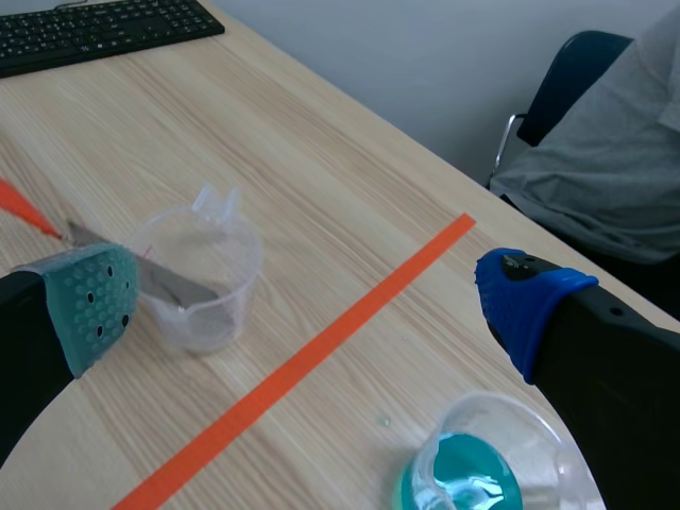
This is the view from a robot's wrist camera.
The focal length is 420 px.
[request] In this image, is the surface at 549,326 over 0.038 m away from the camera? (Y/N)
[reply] Y
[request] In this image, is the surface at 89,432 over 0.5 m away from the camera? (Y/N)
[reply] N
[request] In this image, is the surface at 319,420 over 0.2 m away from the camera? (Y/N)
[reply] Y
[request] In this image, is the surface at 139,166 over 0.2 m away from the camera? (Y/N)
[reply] Y
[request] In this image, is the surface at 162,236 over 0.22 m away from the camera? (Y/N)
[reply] Y
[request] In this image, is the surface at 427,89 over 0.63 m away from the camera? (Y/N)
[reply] Y
